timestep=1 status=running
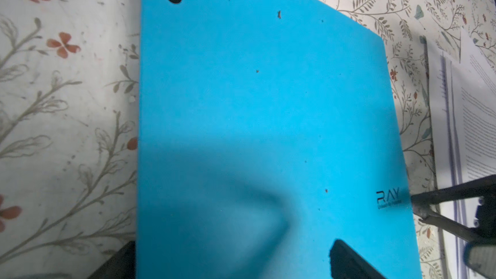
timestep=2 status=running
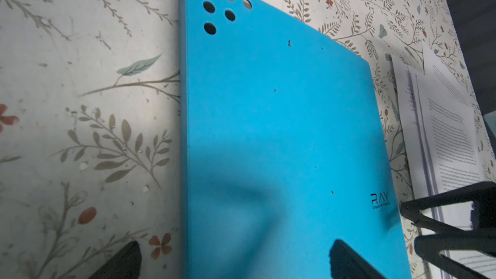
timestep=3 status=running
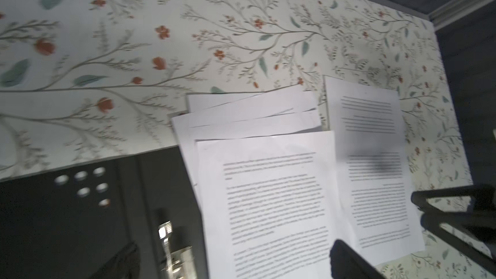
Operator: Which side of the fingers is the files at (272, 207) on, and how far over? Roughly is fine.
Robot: right by 5 cm
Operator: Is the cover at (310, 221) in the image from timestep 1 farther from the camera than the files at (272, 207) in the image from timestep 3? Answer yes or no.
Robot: no
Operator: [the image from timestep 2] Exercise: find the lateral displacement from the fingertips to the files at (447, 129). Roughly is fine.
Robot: right by 37 cm
